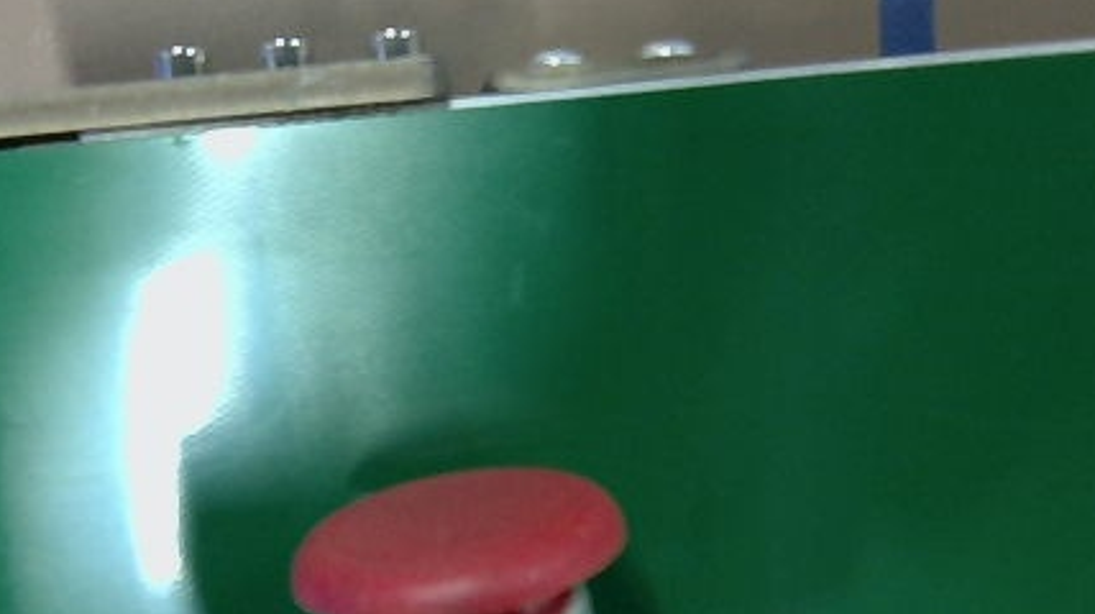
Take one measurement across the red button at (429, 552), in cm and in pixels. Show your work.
Real span ≈ 4.1 cm
Edges: (293, 575), (623, 520)
Apparent span = √((623 − 293)² + (575 − 520)²) = 335 px
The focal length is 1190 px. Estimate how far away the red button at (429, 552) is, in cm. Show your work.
Depth = focal length × real span ÷ apparent span = 1190 × 4.1 ÷ 335 = 14.6 cm
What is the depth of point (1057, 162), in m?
0.155
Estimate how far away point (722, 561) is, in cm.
16.4
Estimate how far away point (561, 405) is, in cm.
16.0
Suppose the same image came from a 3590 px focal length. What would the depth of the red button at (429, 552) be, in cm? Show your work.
Depth = focal length × real span ÷ apparent span = 3590 × 4.1 ÷ 335 = 43.9 cm
